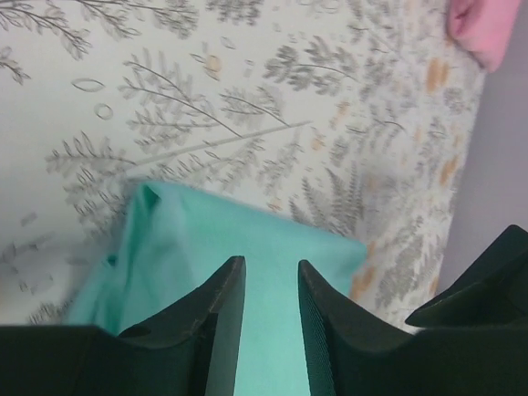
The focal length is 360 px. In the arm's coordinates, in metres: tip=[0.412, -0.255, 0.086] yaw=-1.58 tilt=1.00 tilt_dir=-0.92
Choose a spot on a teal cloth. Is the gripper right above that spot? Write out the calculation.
Teal cloth: at (182, 230)
Spot straight below the gripper: (184, 234)
Offset right in the picture ≈ 0.000 m
Offset up in the picture ≈ 0.003 m
Picture right, in the arm's axes = (cos(yaw), sin(yaw)) = (cos(-1.58), sin(-1.58)) = (-0.009, -1.000)
Picture up, in the arm's axes = (-sin(yaw), cos(yaw)) = (1.000, -0.009)
Move = offset right · picture right + offset up · picture up = 0.000 · (-0.009, -1.000) + 0.003 · (1.000, -0.009) = (0.003, 0.000) m
Goal = tip + move = (0.412, -0.255) + (0.003, 0.000) = (0.415, -0.255) m
Length of the move = √(0.003² + 0.000²) = 0.003 m
Lined up (within 0.02 m)? 0.003 < 0.02, so yes
